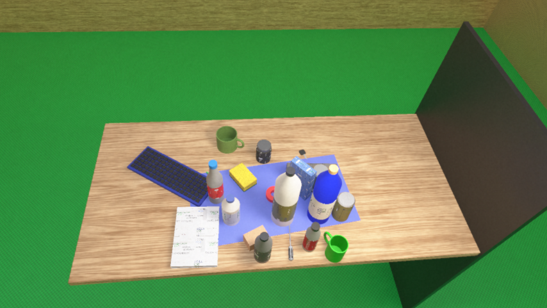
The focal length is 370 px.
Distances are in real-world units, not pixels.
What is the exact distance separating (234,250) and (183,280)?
89.8 cm

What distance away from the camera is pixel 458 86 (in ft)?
4.836

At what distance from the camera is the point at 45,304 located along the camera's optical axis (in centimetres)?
193.0

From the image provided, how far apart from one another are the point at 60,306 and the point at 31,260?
13.75 inches

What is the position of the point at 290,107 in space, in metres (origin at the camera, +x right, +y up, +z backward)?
(0.136, 0.375, -2.948)

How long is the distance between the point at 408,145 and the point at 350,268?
2.879 ft

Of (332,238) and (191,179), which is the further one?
(191,179)

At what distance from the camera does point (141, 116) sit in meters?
2.784

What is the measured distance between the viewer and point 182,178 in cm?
147.3

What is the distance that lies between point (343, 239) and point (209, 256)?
0.474 m

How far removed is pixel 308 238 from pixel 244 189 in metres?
0.342

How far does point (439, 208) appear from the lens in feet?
4.887

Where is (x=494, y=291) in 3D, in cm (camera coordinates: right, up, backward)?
(128.2, -79.9, -214.1)

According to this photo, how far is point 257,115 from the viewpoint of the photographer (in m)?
2.868

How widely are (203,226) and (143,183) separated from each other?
32.7 centimetres

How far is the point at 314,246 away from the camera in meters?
1.299

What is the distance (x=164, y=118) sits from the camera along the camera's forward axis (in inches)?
109.60

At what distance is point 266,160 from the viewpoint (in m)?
1.544

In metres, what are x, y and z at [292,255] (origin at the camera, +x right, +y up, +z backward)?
(0.067, -0.363, -1.306)
